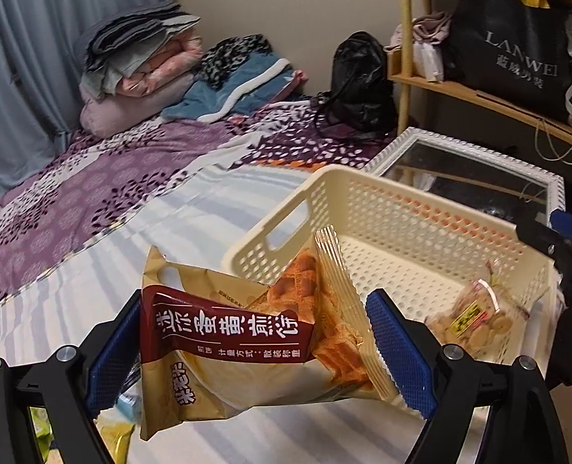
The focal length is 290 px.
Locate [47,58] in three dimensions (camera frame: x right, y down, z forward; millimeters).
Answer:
(-1110, -814, 849)

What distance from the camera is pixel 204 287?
0.108 meters

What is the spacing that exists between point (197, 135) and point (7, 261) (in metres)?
0.768

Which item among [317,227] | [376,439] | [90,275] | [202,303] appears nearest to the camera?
[202,303]

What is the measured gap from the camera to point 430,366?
6.9 cm

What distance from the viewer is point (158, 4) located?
910 millimetres

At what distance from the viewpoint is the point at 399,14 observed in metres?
0.710

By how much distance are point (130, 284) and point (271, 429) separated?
0.954 ft

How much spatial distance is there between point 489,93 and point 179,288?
2.443 ft

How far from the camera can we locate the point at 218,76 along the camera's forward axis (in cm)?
104.9

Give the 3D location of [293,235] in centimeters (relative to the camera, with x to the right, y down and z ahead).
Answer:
(0.8, 0.4, 31.8)

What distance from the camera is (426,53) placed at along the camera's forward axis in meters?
0.533

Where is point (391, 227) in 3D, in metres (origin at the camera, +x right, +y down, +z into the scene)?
(0.125, -0.004, 0.333)

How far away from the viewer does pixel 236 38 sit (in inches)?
42.18

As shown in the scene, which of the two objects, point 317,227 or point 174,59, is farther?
point 174,59

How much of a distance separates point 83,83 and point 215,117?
77.1cm

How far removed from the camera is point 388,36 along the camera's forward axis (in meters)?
0.794

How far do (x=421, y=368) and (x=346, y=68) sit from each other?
945 millimetres

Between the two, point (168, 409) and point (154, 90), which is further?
point (154, 90)

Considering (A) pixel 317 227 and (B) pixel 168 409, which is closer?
(B) pixel 168 409

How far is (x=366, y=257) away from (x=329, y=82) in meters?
0.966

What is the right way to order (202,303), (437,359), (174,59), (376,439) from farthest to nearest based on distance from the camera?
(174,59)
(376,439)
(202,303)
(437,359)

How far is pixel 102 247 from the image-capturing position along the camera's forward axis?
1.870 feet
